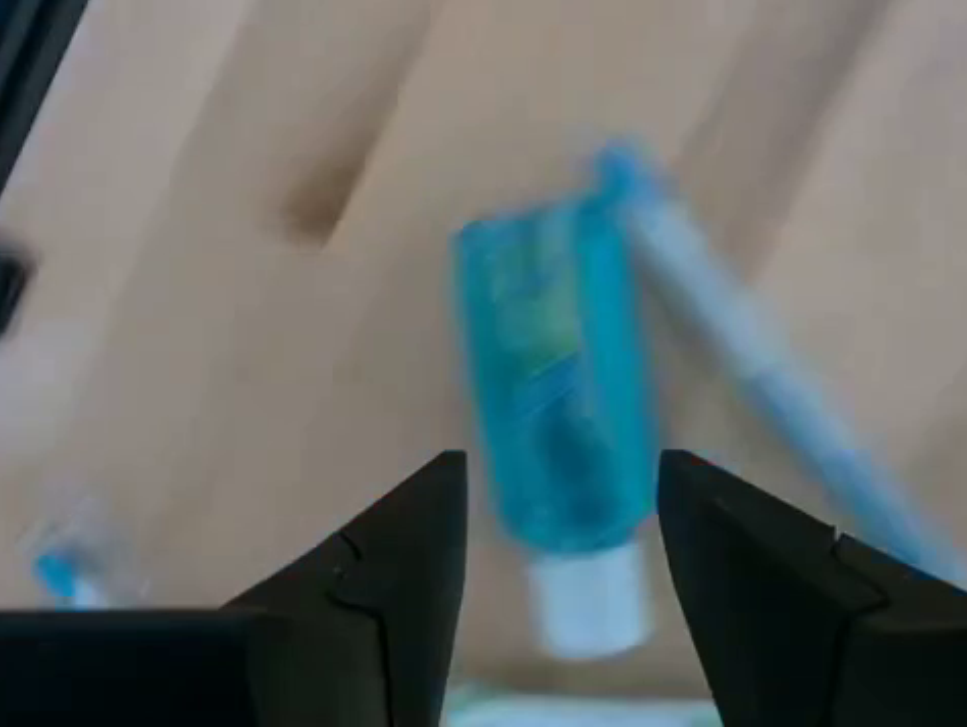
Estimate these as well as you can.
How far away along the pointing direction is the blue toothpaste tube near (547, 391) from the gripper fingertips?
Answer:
Something like 1.6 inches.
